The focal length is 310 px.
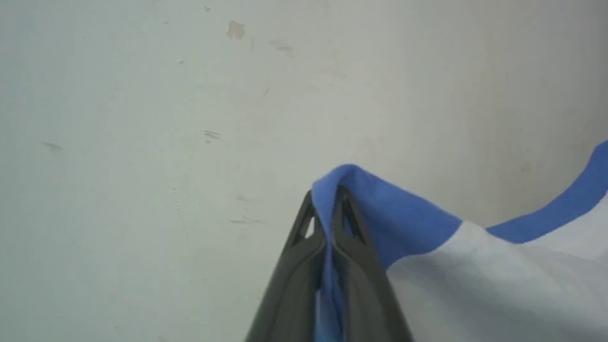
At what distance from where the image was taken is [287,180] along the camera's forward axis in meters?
0.340

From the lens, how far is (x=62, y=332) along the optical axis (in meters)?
0.313

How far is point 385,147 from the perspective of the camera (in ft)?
1.217

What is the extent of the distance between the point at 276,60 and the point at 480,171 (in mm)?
326

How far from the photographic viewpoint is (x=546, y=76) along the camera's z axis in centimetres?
43.7

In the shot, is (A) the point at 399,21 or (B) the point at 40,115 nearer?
(B) the point at 40,115

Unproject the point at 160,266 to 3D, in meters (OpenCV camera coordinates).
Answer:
(-0.136, 0.091, 0.324)

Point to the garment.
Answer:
(571, 285)

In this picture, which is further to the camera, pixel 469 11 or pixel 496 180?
pixel 496 180

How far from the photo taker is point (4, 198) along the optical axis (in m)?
0.267

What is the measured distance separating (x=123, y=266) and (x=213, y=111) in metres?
0.165

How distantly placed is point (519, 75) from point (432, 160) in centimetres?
19.8

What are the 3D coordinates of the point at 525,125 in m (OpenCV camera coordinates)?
(0.337, -0.068, 0.439)

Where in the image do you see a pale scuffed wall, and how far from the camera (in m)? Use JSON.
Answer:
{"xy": [125, 120], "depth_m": 0.291}

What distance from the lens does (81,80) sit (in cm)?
28.1

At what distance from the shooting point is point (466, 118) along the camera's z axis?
403mm

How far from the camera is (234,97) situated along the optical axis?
31.9cm

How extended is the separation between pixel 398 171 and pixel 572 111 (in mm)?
356

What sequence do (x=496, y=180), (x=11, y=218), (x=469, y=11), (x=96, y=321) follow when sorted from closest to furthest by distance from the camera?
(x=11, y=218)
(x=96, y=321)
(x=469, y=11)
(x=496, y=180)
